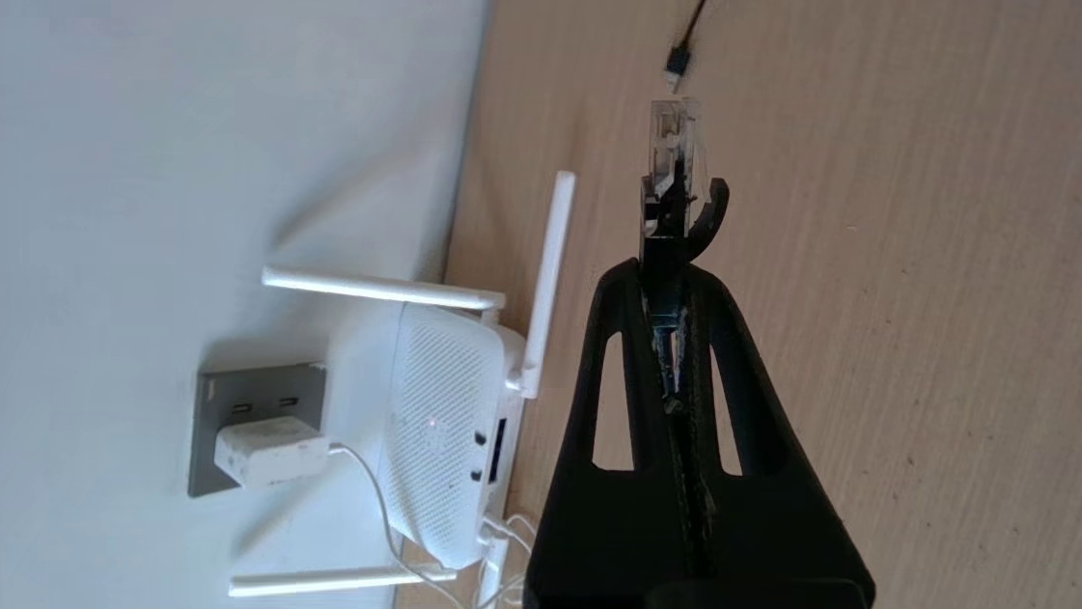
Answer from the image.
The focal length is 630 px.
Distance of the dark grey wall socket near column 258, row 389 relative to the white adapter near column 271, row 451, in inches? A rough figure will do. Roughly 2 inches.
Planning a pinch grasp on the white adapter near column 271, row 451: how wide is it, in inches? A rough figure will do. Roughly 2 inches.
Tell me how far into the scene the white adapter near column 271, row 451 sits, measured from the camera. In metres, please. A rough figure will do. Roughly 0.42 metres.
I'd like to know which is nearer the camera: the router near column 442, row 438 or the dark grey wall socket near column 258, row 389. The dark grey wall socket.
